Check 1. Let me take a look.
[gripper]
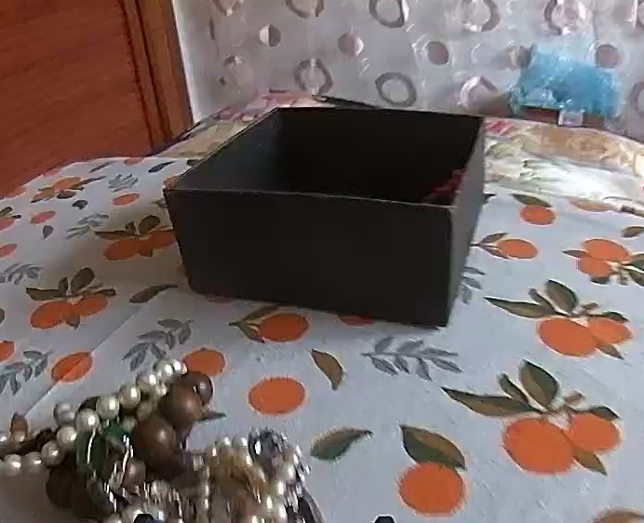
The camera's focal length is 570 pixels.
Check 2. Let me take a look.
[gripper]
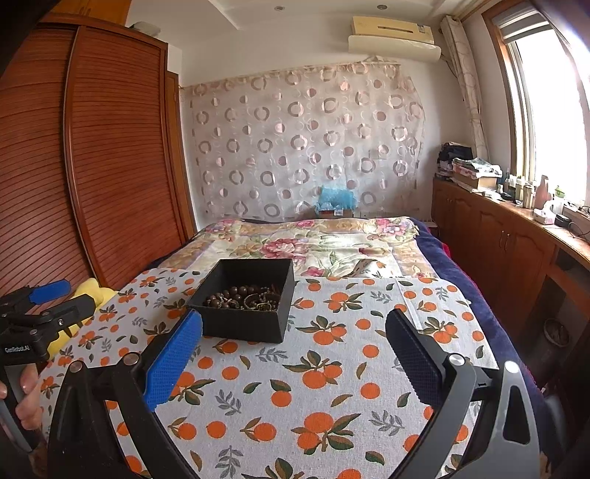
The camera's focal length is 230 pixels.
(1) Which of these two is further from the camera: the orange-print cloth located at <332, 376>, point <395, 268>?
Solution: point <395, 268>
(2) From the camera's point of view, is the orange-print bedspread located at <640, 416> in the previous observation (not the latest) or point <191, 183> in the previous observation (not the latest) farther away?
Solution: point <191, 183> in the previous observation (not the latest)
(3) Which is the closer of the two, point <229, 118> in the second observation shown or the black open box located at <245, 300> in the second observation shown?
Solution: black open box located at <245, 300> in the second observation shown
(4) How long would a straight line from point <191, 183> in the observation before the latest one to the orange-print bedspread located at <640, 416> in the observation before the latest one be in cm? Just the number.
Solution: 21.8
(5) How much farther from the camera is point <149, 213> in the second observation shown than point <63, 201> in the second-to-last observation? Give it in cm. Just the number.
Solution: 64.1
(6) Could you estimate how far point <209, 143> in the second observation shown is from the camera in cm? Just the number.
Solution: 199.8
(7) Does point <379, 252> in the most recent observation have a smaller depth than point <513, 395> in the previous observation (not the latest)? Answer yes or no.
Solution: No.
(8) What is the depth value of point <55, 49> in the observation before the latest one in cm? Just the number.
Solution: 107.3
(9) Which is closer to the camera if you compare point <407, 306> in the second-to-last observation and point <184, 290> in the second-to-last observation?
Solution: point <407, 306> in the second-to-last observation
